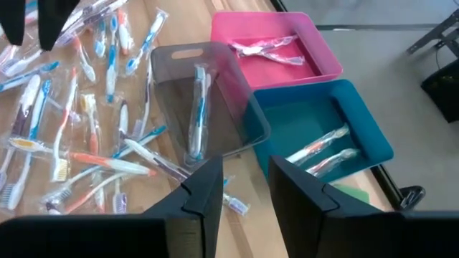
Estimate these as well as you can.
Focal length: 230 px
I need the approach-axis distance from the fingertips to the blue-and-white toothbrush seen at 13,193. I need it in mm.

About 143 millimeters, forward only.

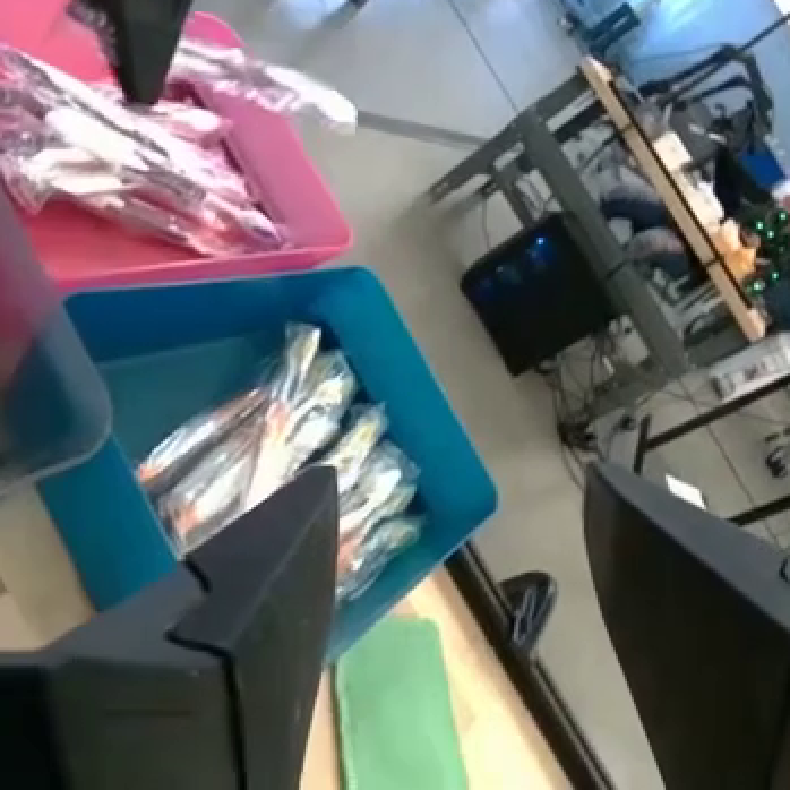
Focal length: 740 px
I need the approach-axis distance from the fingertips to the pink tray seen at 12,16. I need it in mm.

About 325 millimeters, forward only.

